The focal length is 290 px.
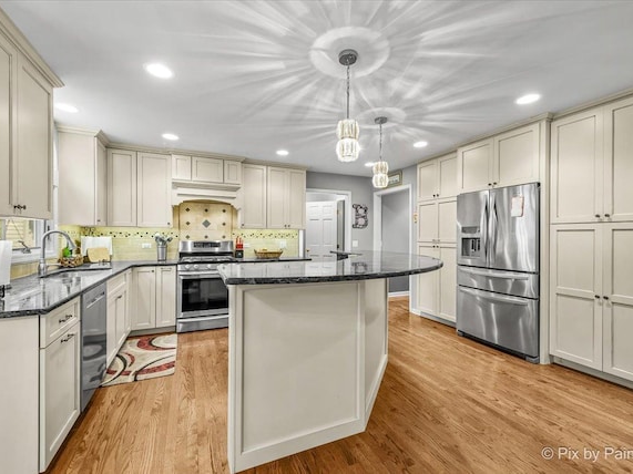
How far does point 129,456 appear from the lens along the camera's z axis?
173 cm

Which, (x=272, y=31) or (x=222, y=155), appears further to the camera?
(x=222, y=155)

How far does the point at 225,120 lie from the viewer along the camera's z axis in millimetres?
3138

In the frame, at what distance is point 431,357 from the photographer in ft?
10.5

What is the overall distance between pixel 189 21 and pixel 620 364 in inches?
166

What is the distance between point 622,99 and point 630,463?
2795 mm

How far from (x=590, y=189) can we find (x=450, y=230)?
1.62 metres

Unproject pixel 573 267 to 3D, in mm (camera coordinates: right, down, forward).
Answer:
(2529, 300, 2891)

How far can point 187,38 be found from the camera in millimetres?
1837

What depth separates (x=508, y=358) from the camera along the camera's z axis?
3198 mm

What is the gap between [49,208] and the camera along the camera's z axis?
2.36 m

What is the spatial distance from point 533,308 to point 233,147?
4.13 m

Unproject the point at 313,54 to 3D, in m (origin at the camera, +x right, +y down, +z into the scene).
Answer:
(-0.02, -1.25, 2.01)

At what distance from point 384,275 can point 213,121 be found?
262 cm

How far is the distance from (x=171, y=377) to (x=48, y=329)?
4.60ft

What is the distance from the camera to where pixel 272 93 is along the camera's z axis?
2.55 m

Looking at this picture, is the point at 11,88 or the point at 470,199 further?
the point at 470,199

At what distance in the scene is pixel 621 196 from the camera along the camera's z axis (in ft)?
8.49

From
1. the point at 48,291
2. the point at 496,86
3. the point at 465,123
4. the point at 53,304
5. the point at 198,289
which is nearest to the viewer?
the point at 53,304

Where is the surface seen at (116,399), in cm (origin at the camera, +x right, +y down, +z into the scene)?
(-159, 130, 234)

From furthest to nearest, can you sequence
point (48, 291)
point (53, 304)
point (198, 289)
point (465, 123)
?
point (198, 289), point (465, 123), point (48, 291), point (53, 304)

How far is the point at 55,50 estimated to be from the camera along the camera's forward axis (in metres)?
1.98

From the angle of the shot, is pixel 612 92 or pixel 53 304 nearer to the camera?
pixel 53 304
